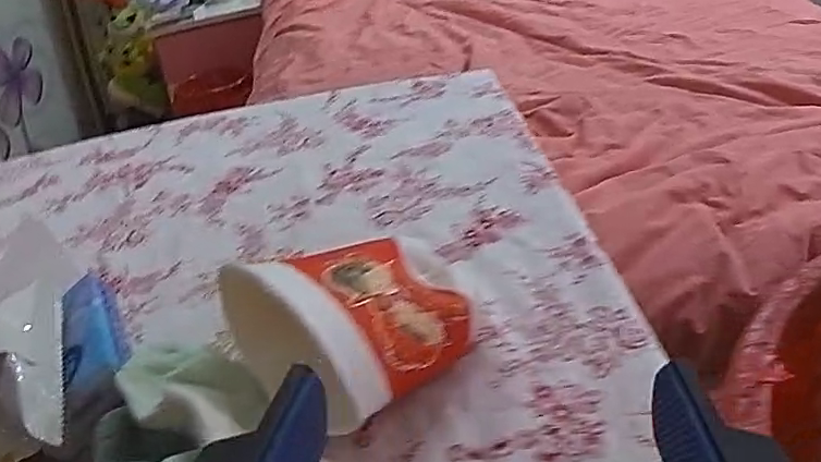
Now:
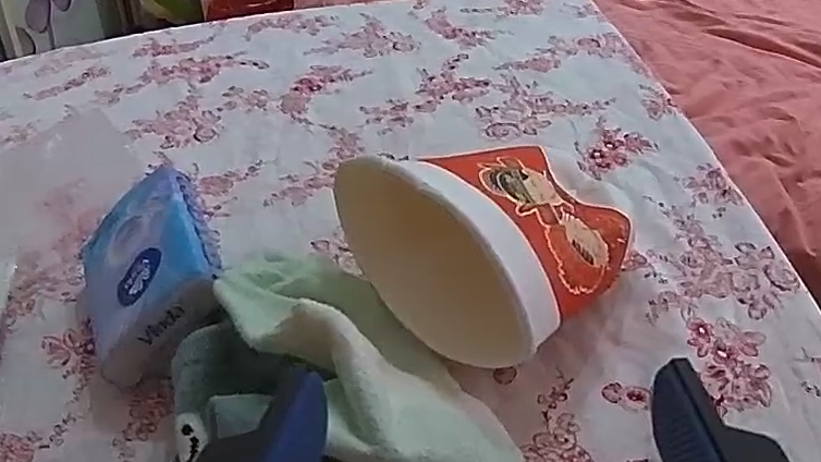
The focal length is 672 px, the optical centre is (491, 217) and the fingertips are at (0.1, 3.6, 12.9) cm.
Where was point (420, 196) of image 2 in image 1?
[267, 296]
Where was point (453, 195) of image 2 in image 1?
[294, 293]
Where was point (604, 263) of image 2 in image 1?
[441, 340]
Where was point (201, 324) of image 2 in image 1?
[113, 406]
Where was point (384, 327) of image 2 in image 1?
[257, 403]
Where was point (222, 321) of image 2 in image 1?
[123, 405]
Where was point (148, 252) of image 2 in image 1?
[73, 349]
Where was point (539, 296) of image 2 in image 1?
[367, 376]
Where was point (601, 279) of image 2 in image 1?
[439, 354]
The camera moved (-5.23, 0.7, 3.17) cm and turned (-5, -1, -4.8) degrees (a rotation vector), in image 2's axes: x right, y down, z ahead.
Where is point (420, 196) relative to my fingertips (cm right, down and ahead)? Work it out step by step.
Same point in image 1: (267, 296)
Lens distortion: too large to triangulate
Depth by eye ≈ 18.4 cm
Right of the camera = (x - centre x) × depth / focal length = (420 - 491) × 18.4 / 672 = -1.9 cm
Down from the camera = (y - centre y) × depth / focal length = (196 - 217) × 18.4 / 672 = -0.6 cm
Offset = (right, down, depth) - fingertips = (-1.9, -0.6, 18.4) - (0.1, 3.6, 12.9) = (-2.0, -4.2, 5.5) cm
Would the fingertips close on that exact spot? no
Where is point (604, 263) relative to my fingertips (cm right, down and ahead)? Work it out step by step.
Same point in image 1: (441, 340)
Lens distortion: small
Without the rotation = (441, 340) rotated by (5, 1, 4.8) degrees = (446, 276)
Disparity in x = 446 - 604 = -158 px
Pixels from centre = 446 - 491 = -45 px
Depth = (focal length × move right - pixels from centre × move ahead) / disparity = (672 × (-5.23) - (-45) × 3.17) / (-158) = (-3514.56 - (-142.65)) / (-158) = -3371.91 / (-158) = 21.3 cm
Right of the camera = (x - centre x) × depth / focal length = (604 - 491) × 21.3 / 672 = 3.6 cm
Down from the camera = (y - centre y) × depth / focal length = (263 - 217) × 21.3 / 672 = 1.5 cm
Offset = (right, down, depth) - fingertips = (3.6, 1.5, 21.3) - (0.1, 3.6, 12.9) = (3.5, -2.1, 8.4) cm
Would the fingertips close on that exact spot? no
